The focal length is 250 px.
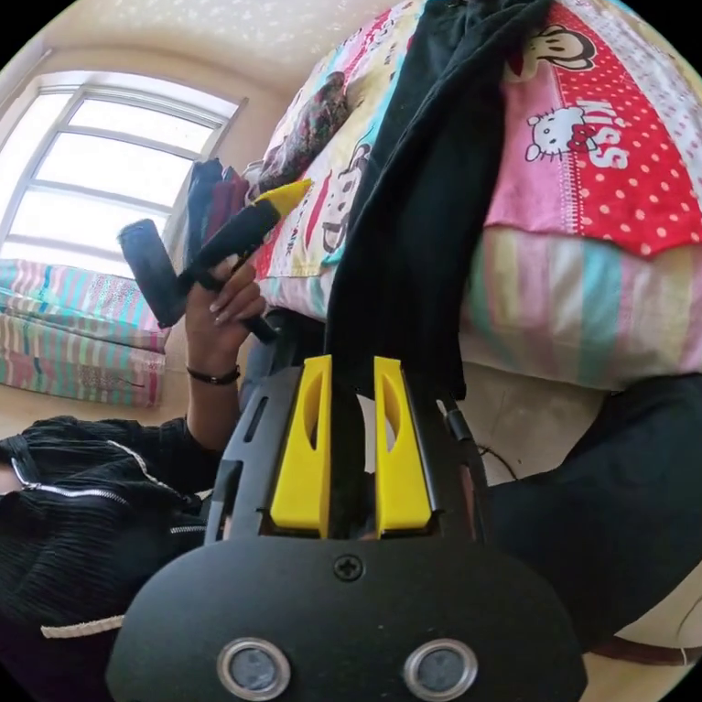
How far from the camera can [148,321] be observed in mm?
1104

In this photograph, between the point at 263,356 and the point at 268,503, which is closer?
the point at 268,503

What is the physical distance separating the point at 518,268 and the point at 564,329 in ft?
0.199

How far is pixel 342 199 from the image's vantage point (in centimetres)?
37.2

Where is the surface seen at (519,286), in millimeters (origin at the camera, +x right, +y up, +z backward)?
(135, 54, -178)

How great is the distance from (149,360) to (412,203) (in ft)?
4.340

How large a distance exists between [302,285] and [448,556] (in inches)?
17.62

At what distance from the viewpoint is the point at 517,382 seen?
0.687 m

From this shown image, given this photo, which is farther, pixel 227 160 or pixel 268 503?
pixel 227 160

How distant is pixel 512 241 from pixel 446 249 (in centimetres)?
5.6

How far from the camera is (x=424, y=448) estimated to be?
7.4 centimetres

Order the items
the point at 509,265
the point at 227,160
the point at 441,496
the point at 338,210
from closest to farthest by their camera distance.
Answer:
the point at 441,496, the point at 509,265, the point at 338,210, the point at 227,160

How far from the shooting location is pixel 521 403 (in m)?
0.663

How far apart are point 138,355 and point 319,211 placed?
1.167m

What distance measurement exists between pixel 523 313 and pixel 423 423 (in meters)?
0.167

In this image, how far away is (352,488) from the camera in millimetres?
358

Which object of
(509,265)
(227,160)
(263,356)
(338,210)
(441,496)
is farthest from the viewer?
(227,160)

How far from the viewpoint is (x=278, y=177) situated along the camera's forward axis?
588 mm

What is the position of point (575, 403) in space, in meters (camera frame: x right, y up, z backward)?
(0.624, -0.132, -0.538)

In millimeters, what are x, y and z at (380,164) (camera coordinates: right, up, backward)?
(36, 229, -267)

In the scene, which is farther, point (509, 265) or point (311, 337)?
point (311, 337)

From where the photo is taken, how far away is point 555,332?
171 mm

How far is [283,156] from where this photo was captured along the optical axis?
0.575 m
